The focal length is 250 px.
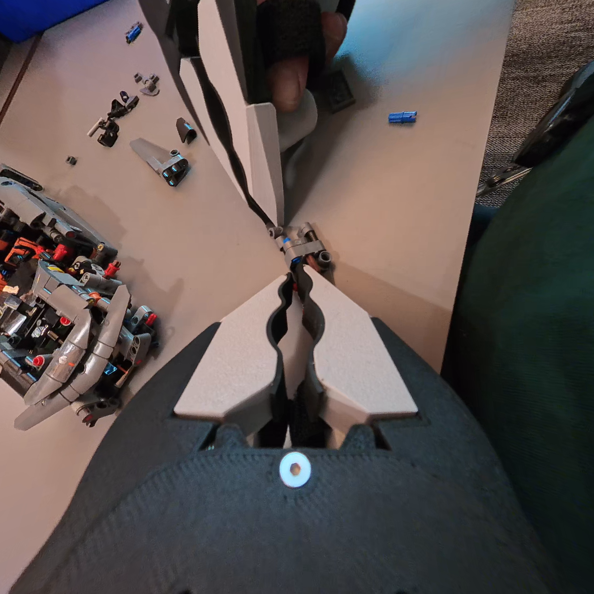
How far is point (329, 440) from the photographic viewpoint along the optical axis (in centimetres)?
12.9

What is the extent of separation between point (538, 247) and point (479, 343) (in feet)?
0.14

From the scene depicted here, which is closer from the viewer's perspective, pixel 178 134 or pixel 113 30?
pixel 178 134

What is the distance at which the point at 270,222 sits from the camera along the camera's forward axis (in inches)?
6.32

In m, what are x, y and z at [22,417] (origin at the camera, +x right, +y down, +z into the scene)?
(-0.173, 0.076, 0.157)

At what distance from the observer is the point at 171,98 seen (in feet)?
0.77

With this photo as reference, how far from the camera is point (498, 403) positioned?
3.61 inches

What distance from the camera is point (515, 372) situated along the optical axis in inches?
3.42

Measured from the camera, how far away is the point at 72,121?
0.28 metres

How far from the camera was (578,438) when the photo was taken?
2.56 inches

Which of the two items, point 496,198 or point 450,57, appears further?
point 496,198

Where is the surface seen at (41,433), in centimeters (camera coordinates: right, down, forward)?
(-20.2, 10.8, 19.7)

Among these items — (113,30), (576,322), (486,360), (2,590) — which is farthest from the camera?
(113,30)

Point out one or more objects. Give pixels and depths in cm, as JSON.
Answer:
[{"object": "small grey Lego sub-assembly", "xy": [302, 247], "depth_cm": 14.3}, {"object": "blue pin", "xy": [401, 117], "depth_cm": 15.0}, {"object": "large grey Lego model", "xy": [64, 322], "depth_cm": 15.9}, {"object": "dark plate", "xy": [338, 92], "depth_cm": 17.2}, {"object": "grey wing panel", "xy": [162, 158], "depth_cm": 21.6}, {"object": "beige table", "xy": [385, 192], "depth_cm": 14.9}]

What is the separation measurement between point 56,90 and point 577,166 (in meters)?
0.51

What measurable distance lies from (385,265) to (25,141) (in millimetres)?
461

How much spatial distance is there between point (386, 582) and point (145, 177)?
283mm

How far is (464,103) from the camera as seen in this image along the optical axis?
14.5cm
